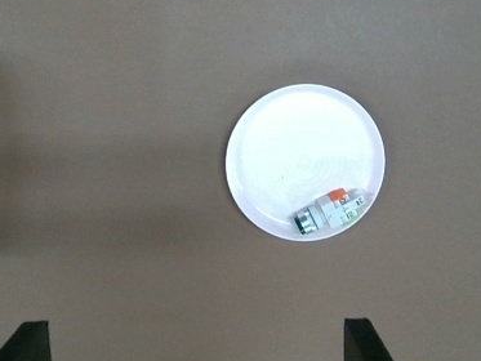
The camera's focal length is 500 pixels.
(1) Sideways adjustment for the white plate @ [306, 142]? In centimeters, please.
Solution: 10.5 centimetres to the right.
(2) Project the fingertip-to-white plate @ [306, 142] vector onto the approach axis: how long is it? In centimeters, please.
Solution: About 43.2 centimetres.
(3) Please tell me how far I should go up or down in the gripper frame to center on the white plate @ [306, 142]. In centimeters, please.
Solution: 1.6 centimetres up.
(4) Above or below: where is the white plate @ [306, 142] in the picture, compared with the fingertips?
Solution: Above.
